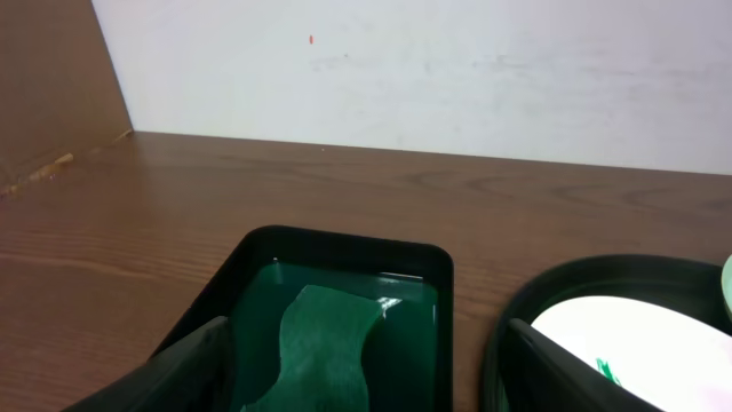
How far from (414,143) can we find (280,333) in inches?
15.86

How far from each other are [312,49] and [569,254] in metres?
0.431

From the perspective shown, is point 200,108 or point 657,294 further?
point 200,108

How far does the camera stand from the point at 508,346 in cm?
9.3

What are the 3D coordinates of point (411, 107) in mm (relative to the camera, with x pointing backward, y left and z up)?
(-563, -65, 151)

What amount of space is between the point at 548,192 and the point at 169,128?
2.046 feet

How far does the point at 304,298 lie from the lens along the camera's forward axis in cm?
28.8

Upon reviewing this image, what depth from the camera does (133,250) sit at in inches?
15.29

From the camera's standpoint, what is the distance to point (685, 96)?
19.81 inches

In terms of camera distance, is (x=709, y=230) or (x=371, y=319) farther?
(x=709, y=230)

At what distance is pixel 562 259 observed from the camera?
1.251 ft

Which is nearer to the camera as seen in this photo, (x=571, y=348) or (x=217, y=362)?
(x=217, y=362)

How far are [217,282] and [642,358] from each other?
1.075ft

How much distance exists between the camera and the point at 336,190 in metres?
0.497

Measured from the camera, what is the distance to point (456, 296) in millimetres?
335

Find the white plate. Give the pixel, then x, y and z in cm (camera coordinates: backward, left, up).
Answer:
(641, 342), at (-28.1, -20.9, -10.4)

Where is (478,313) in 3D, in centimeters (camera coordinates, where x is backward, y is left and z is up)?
(-32.0, -9.6, -9.2)

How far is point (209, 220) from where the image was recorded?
17.19 inches
